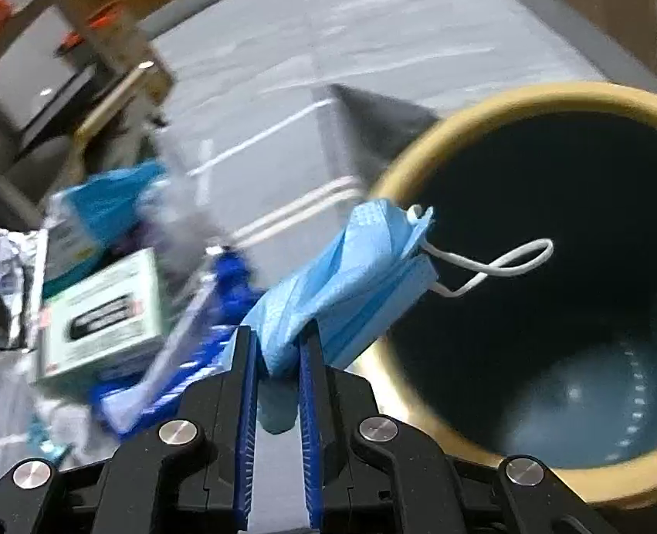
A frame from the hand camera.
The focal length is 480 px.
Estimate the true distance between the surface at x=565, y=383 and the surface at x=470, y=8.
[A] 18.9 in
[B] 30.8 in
B
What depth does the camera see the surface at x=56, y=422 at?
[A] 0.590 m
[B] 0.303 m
B
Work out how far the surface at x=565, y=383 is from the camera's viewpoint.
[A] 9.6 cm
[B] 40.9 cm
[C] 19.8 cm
B
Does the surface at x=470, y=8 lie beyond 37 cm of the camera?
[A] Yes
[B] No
A
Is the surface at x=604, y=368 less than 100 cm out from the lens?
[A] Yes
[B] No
A
